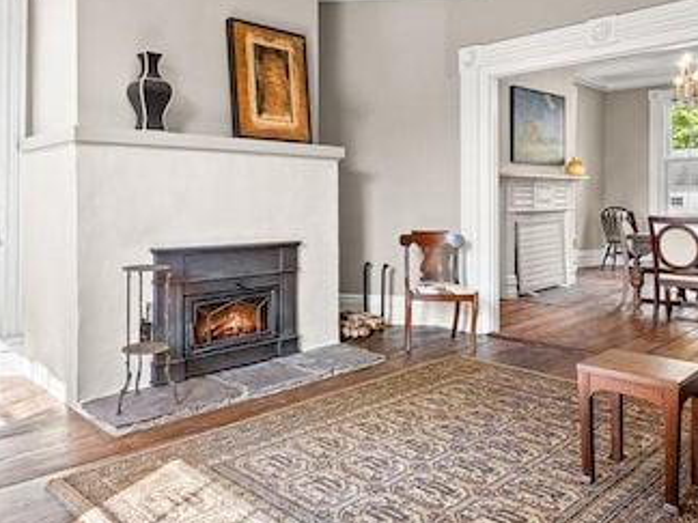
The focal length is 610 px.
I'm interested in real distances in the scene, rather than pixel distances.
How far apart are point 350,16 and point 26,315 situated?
3629 millimetres

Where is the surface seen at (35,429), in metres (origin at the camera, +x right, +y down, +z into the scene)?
(-1.52, 0.80, 3.00)

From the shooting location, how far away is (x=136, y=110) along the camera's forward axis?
3.58 meters

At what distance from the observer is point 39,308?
11.9ft

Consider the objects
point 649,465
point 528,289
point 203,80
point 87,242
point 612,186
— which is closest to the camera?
point 649,465

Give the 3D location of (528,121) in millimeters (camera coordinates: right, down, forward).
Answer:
(2237, -1778, 7635)

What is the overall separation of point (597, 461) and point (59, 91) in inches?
135

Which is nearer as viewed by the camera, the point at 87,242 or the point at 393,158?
the point at 87,242

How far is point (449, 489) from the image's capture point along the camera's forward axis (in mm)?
2440

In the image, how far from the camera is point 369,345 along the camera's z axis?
472 cm

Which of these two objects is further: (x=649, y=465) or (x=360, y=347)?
(x=360, y=347)

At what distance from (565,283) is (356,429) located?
571 cm

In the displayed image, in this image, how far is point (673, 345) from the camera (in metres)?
4.83

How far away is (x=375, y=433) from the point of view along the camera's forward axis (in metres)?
2.98

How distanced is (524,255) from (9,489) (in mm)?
6068

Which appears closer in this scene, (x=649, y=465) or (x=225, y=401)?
(x=649, y=465)

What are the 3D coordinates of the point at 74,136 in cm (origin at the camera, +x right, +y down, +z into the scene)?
(-145, -66, 312)

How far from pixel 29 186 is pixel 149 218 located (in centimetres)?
86

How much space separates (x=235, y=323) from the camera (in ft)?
13.2

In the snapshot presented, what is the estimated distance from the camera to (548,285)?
770cm

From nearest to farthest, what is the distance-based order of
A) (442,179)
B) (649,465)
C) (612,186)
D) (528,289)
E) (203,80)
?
(649,465)
(203,80)
(442,179)
(528,289)
(612,186)

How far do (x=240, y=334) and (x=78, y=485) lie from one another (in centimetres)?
170

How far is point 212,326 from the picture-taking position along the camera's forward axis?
3.87 metres
